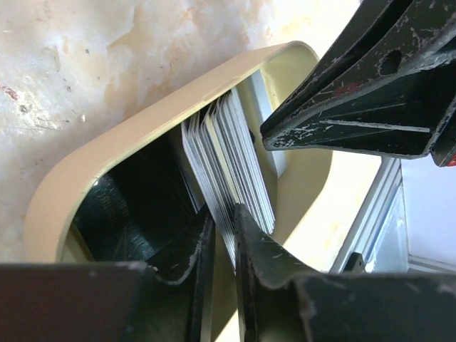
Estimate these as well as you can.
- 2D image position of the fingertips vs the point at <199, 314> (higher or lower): Higher.
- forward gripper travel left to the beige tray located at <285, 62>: 9.6 centimetres.
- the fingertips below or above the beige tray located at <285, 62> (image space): Below.
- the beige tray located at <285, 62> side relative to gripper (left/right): Right.
